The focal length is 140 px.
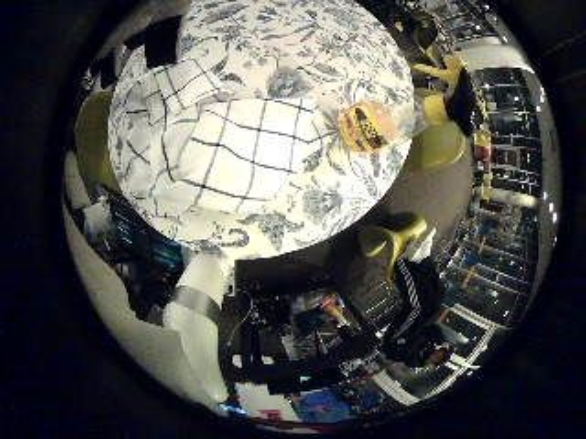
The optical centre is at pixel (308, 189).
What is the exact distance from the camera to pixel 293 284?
120.7 centimetres

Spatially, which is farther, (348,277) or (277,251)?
(348,277)

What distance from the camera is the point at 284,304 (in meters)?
0.95

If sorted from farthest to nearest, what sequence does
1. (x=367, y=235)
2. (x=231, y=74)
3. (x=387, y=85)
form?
(x=367, y=235)
(x=387, y=85)
(x=231, y=74)

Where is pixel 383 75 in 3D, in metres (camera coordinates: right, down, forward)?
(0.203, -0.304, 0.296)

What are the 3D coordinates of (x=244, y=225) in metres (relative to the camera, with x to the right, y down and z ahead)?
(-0.123, 0.078, 0.230)

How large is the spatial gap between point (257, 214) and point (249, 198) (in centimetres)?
7.0

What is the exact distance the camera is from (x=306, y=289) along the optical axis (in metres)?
1.12

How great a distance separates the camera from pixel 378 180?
1.041ft

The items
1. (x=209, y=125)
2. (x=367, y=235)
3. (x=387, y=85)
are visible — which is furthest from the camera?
(x=367, y=235)

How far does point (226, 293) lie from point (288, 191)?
0.35 meters

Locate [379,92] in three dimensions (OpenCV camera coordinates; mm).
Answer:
(178, -238, 295)

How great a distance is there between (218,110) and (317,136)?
0.570 feet

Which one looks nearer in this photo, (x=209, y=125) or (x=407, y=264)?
(x=209, y=125)

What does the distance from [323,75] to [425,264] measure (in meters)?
1.38

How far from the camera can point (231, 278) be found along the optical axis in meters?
0.27

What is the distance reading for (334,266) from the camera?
1.41 m

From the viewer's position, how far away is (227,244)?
0.22 meters

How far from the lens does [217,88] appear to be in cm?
15.2

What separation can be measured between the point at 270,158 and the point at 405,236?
1349 millimetres

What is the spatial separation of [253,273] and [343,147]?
1.36 m

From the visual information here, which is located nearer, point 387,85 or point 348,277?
point 387,85

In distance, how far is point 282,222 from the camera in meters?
0.25
